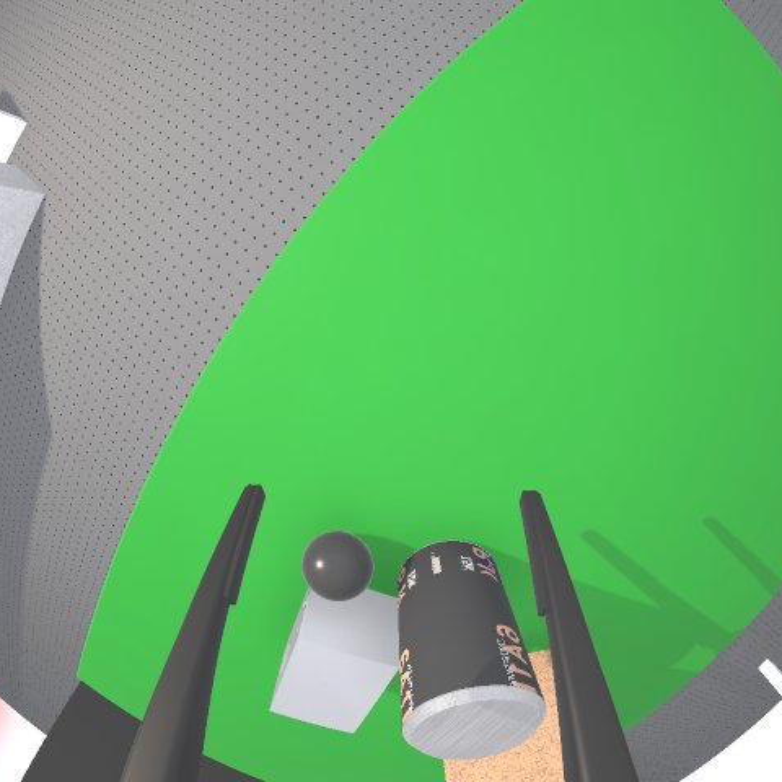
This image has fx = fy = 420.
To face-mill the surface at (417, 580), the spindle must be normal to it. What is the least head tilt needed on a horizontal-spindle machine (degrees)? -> 0
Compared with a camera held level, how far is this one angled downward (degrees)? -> 77
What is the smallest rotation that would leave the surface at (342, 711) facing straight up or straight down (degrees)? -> 0
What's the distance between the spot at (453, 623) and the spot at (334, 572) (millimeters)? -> 70
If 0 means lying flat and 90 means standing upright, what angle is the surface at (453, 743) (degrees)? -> 0
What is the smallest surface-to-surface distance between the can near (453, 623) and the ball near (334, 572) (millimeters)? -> 19
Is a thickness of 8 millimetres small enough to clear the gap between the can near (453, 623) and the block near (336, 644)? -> No
